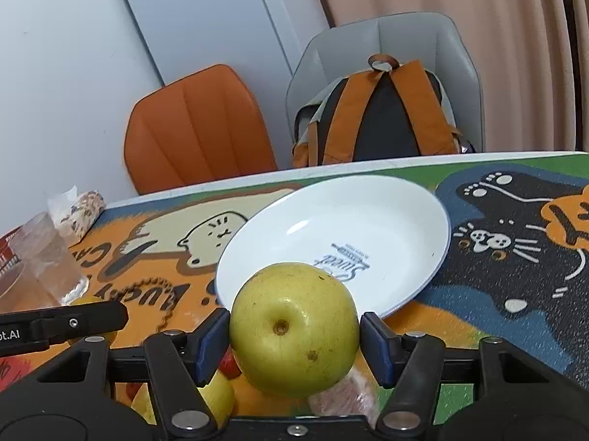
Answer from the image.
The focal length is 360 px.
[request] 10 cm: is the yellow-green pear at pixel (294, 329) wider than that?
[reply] no
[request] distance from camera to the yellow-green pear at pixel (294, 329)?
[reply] 11.9 cm
